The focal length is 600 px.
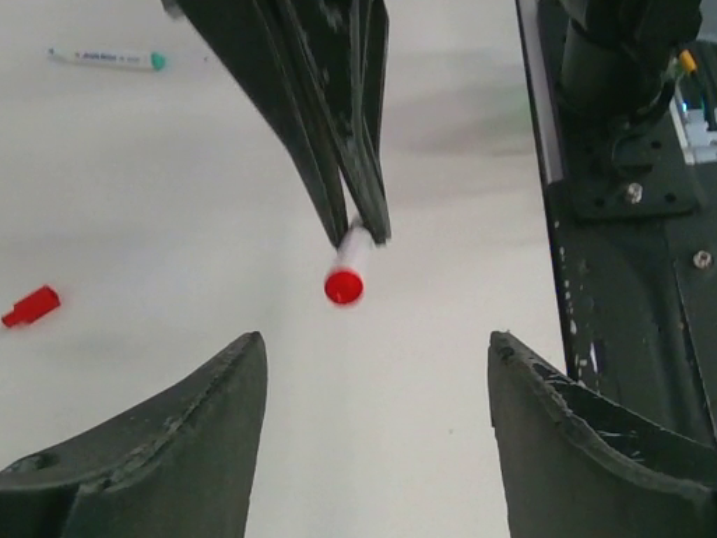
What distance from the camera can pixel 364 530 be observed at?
0.968 feet

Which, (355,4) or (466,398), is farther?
(466,398)

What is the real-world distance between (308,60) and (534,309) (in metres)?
0.23

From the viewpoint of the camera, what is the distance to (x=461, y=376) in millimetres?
324

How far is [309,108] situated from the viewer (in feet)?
0.53

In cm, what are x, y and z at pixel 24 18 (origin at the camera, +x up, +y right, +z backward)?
(22.8, -30.4, -55.8)

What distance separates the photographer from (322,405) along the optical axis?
330 millimetres

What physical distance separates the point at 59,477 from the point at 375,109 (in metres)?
0.16

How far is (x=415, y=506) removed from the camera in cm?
29.6

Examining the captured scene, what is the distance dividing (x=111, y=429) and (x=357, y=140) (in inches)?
4.11

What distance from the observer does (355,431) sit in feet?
1.05

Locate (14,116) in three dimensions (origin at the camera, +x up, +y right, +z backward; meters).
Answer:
(0.123, -0.277, -0.493)

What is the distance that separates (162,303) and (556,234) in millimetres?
246

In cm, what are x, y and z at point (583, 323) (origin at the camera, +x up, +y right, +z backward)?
(-3.0, 12.3, -32.3)

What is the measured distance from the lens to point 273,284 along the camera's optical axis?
0.37 meters

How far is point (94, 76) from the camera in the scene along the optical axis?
0.50 metres

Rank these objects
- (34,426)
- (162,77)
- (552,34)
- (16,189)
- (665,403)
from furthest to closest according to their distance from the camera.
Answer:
(162,77) > (16,189) > (552,34) > (34,426) > (665,403)

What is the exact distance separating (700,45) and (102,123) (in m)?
0.44

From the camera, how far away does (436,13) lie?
0.47 meters

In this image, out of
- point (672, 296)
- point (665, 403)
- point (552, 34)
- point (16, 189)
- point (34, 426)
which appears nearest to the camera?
point (665, 403)

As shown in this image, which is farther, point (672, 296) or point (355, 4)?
point (672, 296)

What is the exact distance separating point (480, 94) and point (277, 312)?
20.8 cm
